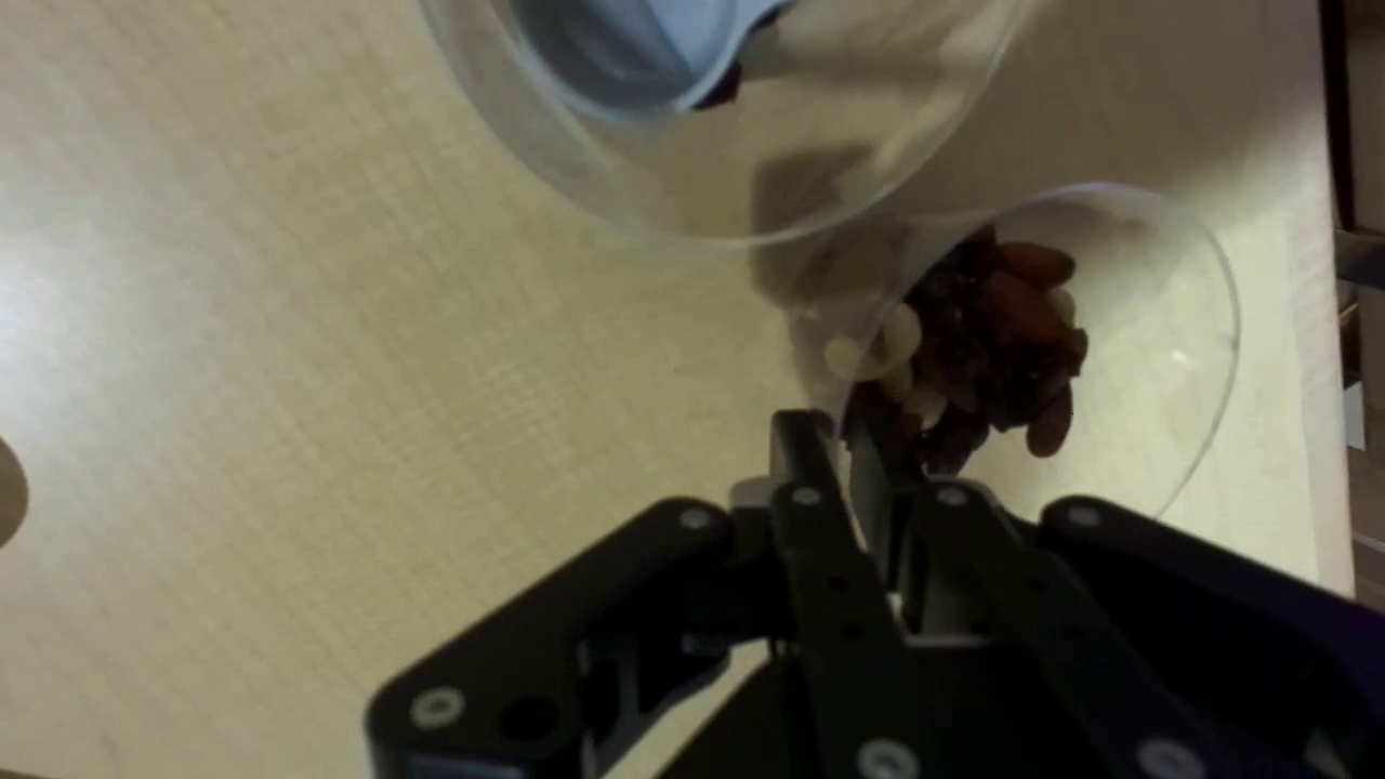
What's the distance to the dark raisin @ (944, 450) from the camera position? 0.188 m or so.
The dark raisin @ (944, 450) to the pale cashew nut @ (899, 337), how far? I'd say 0.034 m.
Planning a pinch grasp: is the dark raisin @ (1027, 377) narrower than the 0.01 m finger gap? no
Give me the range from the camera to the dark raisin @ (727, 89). Roughly 0.154 m from the viewpoint.
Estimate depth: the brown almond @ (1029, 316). Roughly 0.176 m from the viewpoint.
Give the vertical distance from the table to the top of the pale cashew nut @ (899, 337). It reaches 0.038 m.
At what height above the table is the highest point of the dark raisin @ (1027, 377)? Its top is 0.044 m up.
